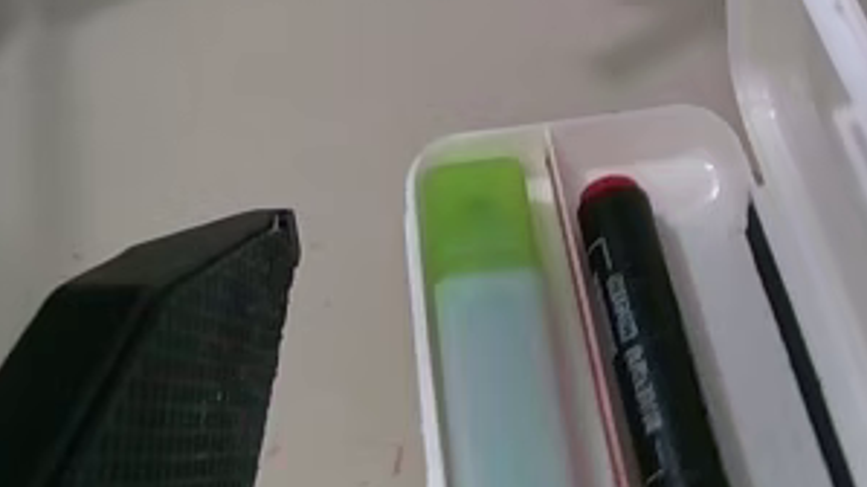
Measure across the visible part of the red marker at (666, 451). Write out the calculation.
True size ~ 1.6 cm
Endpoints: (638, 459), (714, 438)
Apparent size = sqrt((714 - 638)**2 + (459 - 438)**2) = 79 px
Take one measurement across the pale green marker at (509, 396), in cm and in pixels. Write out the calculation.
True size ~ 2.6 cm
Endpoints: (440, 405), (558, 391)
Apparent size = sqrt((558 - 440)**2 + (405 - 391)**2) = 119 px
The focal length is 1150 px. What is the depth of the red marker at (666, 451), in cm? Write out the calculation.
Distance = focal length * true size / apparent size = 1150 * 1.6 / 79 = 23.3 cm
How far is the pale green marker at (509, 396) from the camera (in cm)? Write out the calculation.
Distance = focal length * true size / apparent size = 1150 * 2.6 / 119 = 25.1 cm
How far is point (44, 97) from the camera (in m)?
0.306
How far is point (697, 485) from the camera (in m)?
0.230
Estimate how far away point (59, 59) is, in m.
0.315
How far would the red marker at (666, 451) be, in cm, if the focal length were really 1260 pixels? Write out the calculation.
Distance = focal length * true size / apparent size = 1260 * 1.6 / 79 = 25.5 cm
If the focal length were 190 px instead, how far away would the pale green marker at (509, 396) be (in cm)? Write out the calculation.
Distance = focal length * true size / apparent size = 190 * 2.6 / 119 = 4.2 cm
